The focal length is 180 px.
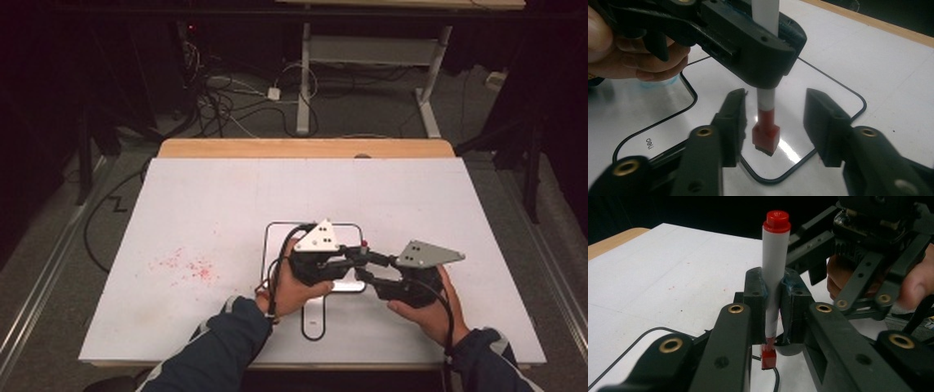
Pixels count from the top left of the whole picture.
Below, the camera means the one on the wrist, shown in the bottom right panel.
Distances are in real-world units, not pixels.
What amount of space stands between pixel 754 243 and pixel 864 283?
324 mm

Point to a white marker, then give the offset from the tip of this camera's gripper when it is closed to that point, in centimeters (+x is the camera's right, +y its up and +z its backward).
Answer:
(773, 270), offset (0.1, 0.5, 3.3)

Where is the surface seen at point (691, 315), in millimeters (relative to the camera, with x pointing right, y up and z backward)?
(-91, -27, -234)

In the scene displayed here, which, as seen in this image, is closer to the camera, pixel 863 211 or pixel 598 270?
pixel 863 211

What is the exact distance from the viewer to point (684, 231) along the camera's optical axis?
438 mm

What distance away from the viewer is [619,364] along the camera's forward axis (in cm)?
17.6

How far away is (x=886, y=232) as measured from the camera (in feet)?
0.401

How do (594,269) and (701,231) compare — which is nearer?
(594,269)

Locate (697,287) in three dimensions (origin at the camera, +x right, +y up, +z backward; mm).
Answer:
(-100, 11, -278)

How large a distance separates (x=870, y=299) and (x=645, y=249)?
40.6 centimetres

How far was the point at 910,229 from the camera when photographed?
12.3cm

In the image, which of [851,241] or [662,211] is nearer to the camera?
[851,241]

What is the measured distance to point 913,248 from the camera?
0.377 feet

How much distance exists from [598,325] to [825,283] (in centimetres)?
32.5

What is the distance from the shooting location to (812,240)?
0.149 m

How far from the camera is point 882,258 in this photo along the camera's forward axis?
11.3 centimetres

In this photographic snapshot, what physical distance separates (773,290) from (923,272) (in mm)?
116

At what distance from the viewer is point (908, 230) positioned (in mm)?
123
